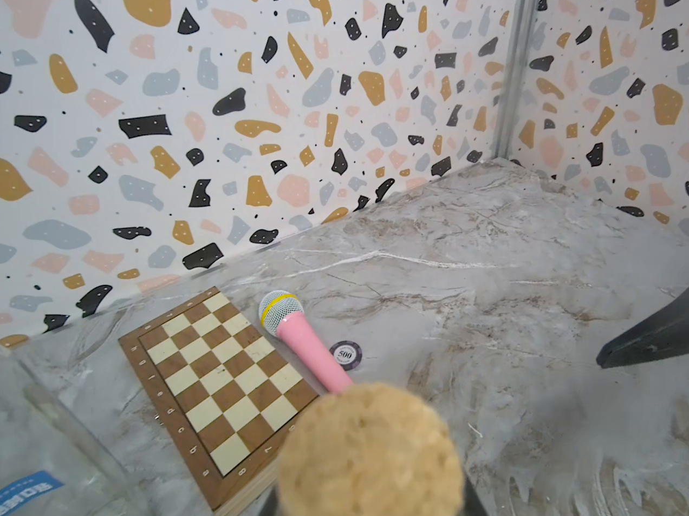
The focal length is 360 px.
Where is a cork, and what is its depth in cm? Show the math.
Pixel: (390, 496)
Edges: (278, 479), (463, 479)
Span in pixels = 463 - 278 = 185 px
Physical span: about 3.5 cm
Distance = focal length * physical span / span in pixels = 360 * 3.5 / 185 = 6.8 cm
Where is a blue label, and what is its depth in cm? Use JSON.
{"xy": [36, 484], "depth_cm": 20.6}
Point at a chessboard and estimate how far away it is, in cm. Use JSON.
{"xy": [227, 392], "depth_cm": 36.1}
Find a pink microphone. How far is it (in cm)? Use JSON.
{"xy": [281, 315], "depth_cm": 41.8}
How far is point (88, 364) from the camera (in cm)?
42.8
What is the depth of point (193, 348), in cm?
40.2
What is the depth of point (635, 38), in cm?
57.6
